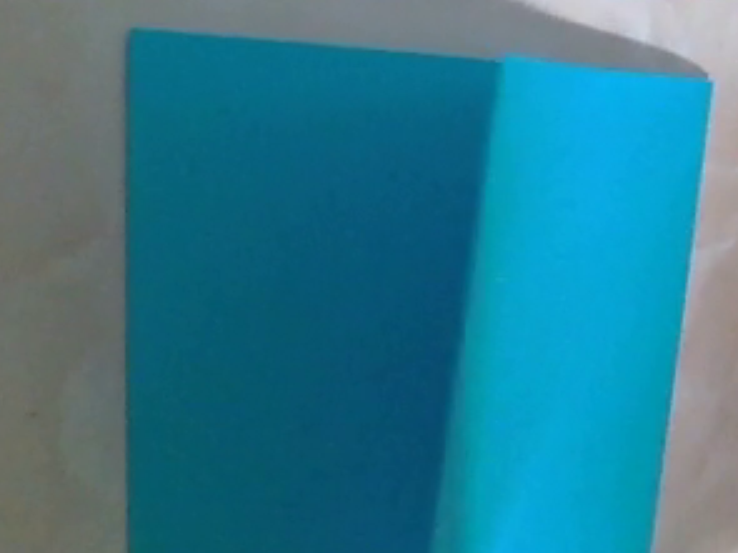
<question>Depth of the point at (386, 459) from the viewer?</question>
<answer>98 millimetres</answer>
<question>The point at (726, 436) or the point at (291, 258), farther from camera?</question>
<answer>The point at (726, 436)</answer>
<question>Which has the lower depth value, the point at (689, 289) or the point at (173, 289)?</question>
<answer>The point at (173, 289)</answer>
<question>Camera-to-point at (724, 98) range?</question>
<answer>153 millimetres</answer>
